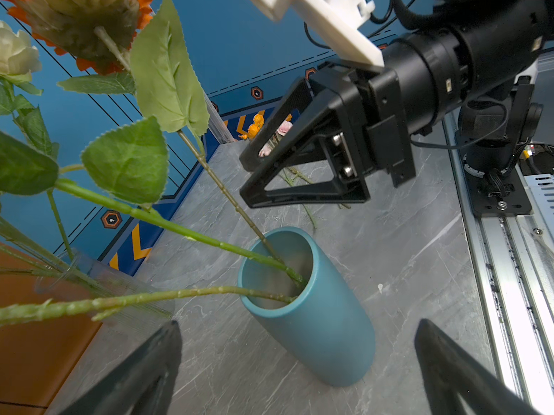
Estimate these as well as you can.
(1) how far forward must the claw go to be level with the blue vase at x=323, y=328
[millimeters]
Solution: 67mm.
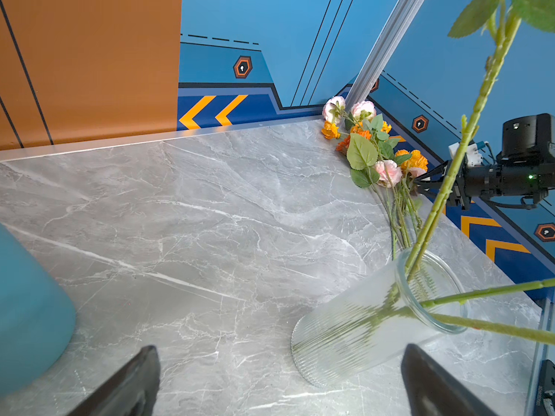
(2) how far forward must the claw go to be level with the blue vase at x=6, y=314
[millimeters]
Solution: 63mm.
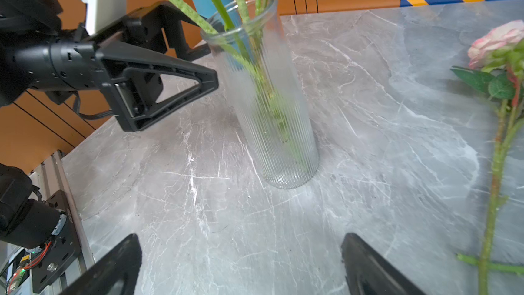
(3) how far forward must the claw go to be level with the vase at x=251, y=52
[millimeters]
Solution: 106mm.
